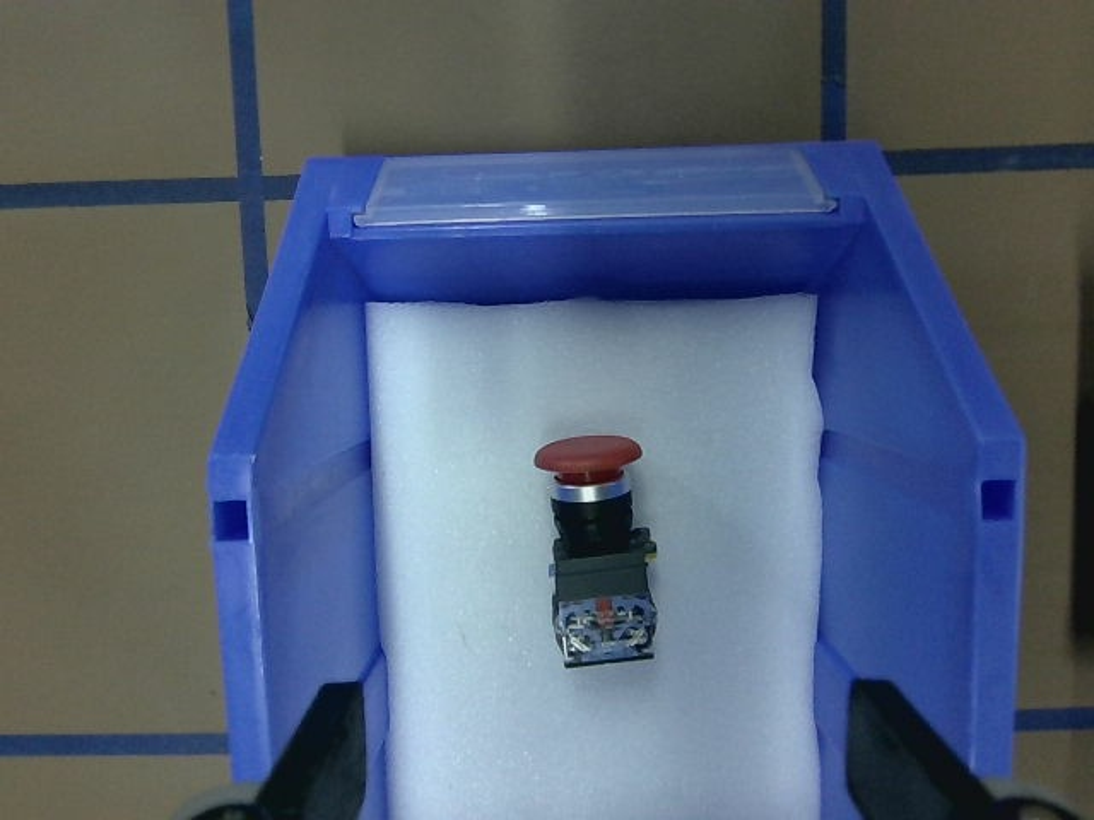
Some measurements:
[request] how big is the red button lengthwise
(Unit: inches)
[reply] about 1.4 in
